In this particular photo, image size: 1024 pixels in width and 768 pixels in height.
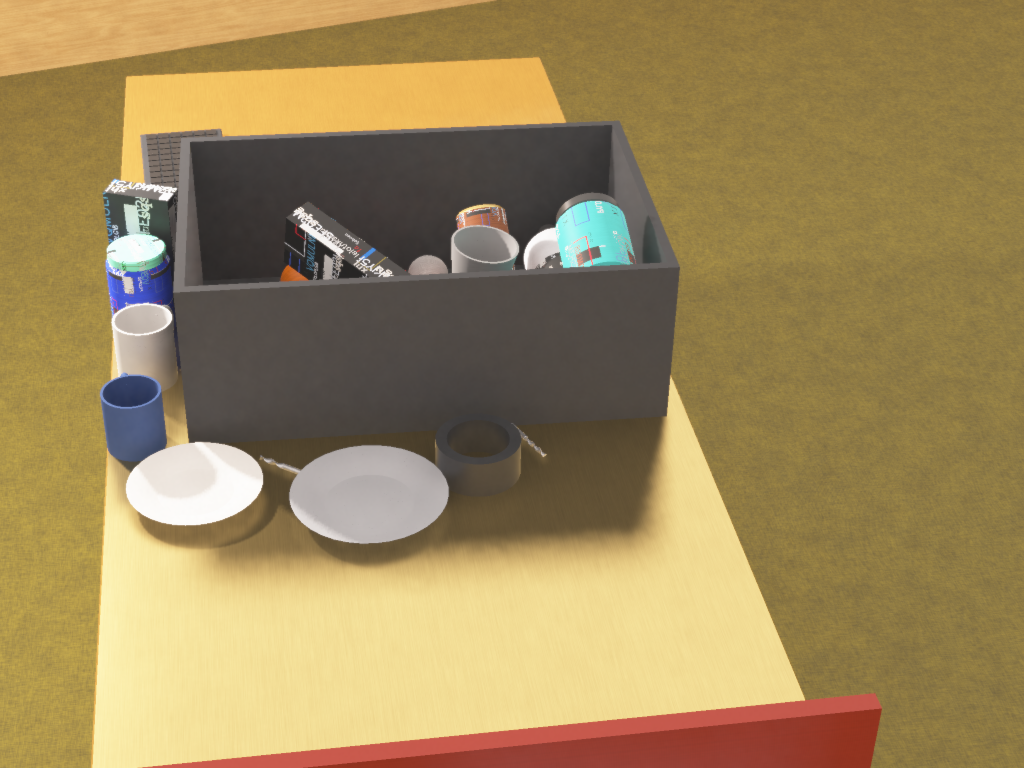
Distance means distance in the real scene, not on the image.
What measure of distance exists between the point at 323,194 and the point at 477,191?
21.4 cm

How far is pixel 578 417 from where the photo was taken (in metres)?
2.209

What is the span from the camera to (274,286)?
6.713 feet

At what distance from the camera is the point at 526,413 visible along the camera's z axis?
219.5 cm

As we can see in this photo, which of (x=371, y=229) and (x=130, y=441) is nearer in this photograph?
(x=130, y=441)

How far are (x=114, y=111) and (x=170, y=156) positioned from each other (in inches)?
89.24

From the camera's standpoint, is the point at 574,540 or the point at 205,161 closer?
the point at 574,540

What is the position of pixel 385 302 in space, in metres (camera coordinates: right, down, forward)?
(-0.150, -0.097, 2.076)

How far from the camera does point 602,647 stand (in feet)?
6.142

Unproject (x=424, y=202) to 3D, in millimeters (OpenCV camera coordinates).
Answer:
(-122, -254, 2447)

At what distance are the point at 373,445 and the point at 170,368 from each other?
306 millimetres

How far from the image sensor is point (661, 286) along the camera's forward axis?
211.5cm

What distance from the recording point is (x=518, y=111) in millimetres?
2949

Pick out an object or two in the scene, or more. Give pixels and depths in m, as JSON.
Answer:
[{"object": "mug", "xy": [146, 342], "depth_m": 2.199}, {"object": "plate", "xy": [369, 494], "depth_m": 2.075}]

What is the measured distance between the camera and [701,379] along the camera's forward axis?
386.3 cm

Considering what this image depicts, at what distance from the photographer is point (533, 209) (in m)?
2.476

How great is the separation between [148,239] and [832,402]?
1909mm

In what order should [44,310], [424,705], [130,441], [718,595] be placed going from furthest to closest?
[44,310], [130,441], [718,595], [424,705]
